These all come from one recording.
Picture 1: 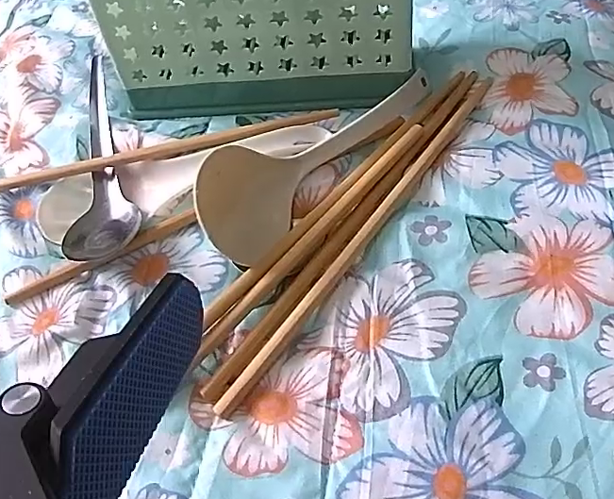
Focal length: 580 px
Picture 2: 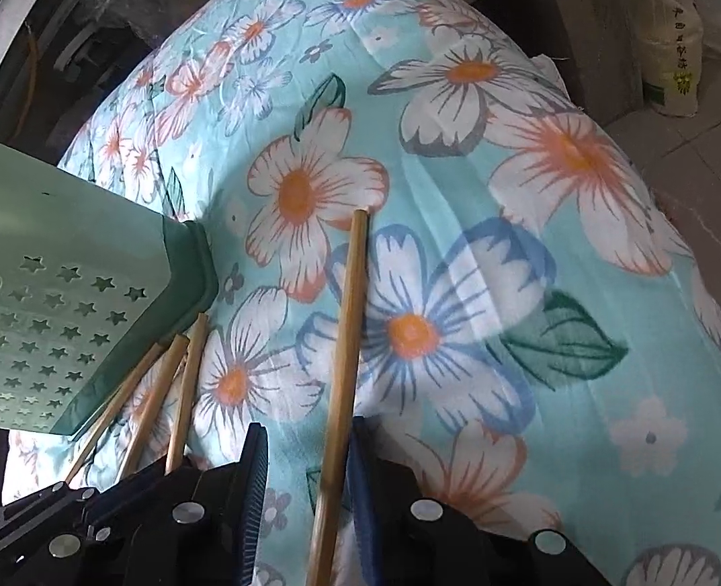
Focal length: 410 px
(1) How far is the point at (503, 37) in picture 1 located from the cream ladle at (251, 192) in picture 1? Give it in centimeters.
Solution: Close to 19.5 cm.
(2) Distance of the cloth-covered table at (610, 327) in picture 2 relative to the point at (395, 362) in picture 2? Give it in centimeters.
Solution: They're about 5.8 cm apart.
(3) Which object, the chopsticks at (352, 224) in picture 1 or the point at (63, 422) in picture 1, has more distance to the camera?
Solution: The chopsticks at (352, 224) in picture 1 is further away.
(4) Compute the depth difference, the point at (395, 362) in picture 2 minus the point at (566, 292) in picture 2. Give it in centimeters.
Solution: Depth difference is 2.3 cm.
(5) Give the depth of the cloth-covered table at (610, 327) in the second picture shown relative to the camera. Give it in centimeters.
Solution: The camera is 8.2 cm from the cloth-covered table at (610, 327) in the second picture shown.
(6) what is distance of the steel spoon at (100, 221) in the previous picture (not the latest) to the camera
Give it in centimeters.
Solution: It's about 30.4 cm away.
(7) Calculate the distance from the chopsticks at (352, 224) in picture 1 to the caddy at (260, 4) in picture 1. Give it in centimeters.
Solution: Straight line: 12.5 cm.
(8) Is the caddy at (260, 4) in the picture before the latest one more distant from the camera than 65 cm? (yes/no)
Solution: No.
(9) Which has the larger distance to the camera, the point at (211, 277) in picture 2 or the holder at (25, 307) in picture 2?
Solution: Farther: the point at (211, 277) in picture 2
